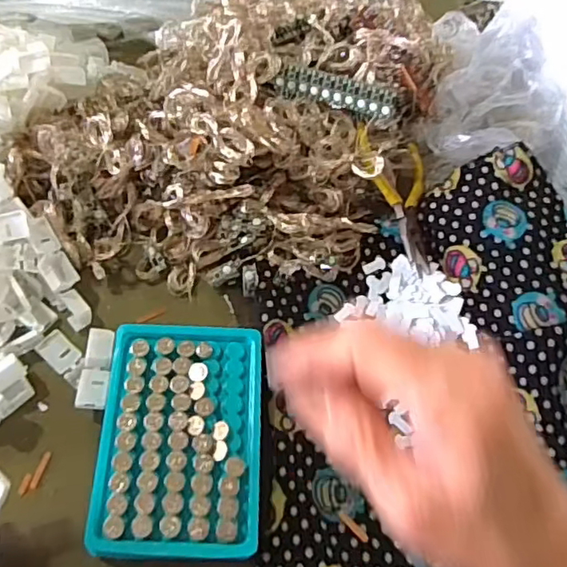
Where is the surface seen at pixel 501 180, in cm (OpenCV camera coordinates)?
(16.0, -7.8, 42.8)

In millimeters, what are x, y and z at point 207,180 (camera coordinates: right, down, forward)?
(-58, -78, 420)

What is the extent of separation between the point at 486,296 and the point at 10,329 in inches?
13.02

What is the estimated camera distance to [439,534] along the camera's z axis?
203 millimetres

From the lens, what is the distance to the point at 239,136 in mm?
414

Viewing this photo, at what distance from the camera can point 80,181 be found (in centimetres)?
42.6

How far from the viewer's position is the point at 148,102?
44.0 centimetres

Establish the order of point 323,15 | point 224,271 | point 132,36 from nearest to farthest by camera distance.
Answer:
point 224,271 → point 323,15 → point 132,36

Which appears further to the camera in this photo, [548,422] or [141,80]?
[141,80]

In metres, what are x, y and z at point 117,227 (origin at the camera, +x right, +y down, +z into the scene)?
(-0.128, -0.044, 0.430)

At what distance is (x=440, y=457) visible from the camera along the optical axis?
0.199 meters

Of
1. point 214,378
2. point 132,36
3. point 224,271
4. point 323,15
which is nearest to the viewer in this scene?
point 214,378

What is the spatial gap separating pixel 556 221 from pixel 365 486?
0.293 meters

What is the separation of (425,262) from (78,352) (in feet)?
0.848

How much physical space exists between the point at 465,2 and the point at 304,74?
10.69 inches

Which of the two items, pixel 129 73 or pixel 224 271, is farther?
pixel 129 73

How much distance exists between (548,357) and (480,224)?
0.100 meters

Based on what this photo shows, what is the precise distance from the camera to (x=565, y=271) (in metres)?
0.404

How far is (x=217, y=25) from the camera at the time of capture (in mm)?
449

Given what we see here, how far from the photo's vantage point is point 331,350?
8.58 inches

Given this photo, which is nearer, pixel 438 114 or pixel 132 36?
pixel 438 114

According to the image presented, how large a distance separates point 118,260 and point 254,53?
192mm

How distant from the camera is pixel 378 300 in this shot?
1.398 feet
